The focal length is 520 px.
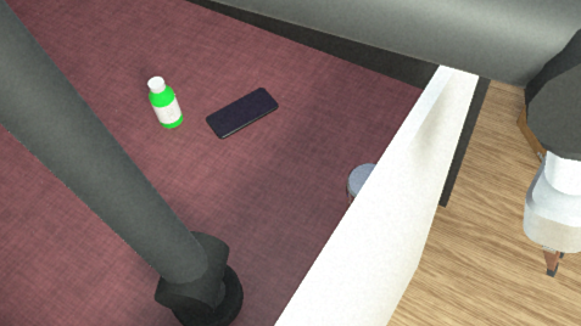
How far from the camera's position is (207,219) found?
929 millimetres

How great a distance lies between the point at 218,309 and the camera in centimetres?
79.7

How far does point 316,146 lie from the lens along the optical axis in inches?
39.46

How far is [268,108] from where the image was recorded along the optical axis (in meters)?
1.055

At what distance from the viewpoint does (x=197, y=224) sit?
925 millimetres

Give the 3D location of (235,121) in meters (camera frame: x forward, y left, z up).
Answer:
(1.043, 0.111, 0.083)

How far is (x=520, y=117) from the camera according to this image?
1941mm

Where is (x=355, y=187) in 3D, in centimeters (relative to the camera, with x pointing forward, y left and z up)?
(81.5, -10.1, -4.0)

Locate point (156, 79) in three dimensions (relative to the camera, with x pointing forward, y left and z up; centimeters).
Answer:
(98.6, 25.4, 15.6)

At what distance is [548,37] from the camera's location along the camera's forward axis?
0.286m

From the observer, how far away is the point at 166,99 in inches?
39.19

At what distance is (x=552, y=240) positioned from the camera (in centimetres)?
42.6
